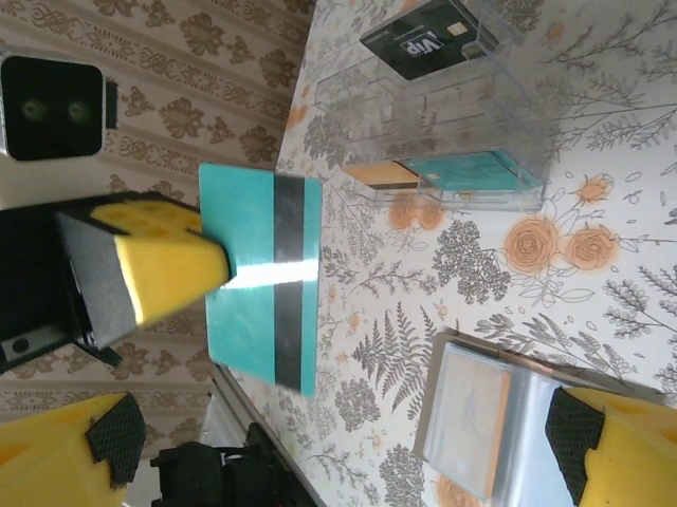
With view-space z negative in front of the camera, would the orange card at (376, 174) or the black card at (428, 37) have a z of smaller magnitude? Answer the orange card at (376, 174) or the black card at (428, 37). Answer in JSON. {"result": "the black card"}
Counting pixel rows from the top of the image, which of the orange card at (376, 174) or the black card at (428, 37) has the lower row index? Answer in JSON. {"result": "the black card"}
